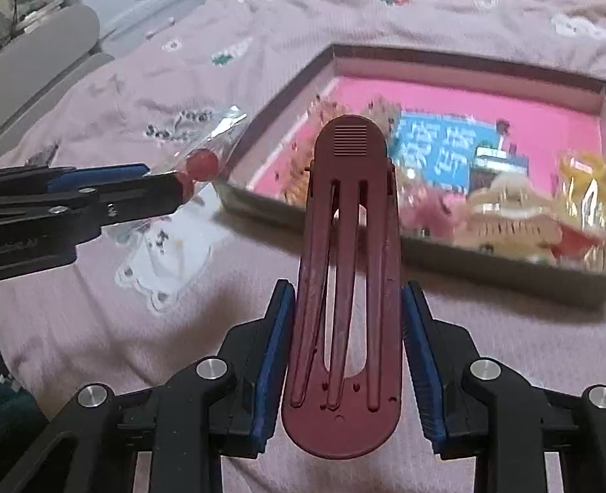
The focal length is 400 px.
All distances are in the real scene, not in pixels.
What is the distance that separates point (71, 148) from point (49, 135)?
0.416ft

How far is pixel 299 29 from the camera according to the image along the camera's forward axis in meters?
0.51

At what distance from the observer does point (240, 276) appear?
28.5cm

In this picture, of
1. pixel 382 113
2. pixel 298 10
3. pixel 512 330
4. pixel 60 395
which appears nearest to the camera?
pixel 512 330

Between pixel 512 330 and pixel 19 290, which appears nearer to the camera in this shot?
pixel 512 330

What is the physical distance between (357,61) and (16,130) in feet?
3.65

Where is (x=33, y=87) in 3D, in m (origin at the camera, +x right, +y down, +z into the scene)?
(-0.870, -0.457, 0.984)

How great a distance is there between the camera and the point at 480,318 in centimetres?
22.2

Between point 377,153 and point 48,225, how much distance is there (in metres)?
0.12

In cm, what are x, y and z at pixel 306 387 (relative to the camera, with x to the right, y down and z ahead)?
(0.0, 3.8, 10.3)

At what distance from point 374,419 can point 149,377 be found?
196 mm

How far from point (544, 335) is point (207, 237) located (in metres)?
0.25

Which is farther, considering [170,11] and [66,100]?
[170,11]

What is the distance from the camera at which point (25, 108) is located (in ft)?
3.28

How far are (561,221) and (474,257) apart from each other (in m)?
0.07

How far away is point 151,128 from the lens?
1.483 feet

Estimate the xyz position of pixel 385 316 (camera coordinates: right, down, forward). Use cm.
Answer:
(2.3, 2.0, 11.2)

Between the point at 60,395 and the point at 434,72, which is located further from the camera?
the point at 434,72

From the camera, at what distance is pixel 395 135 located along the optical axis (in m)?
0.31

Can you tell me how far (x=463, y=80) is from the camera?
0.36 meters

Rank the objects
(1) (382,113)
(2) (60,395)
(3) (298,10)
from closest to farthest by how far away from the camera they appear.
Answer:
(2) (60,395) → (1) (382,113) → (3) (298,10)

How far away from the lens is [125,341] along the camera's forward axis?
26.7cm

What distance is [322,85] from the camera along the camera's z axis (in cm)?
40.9
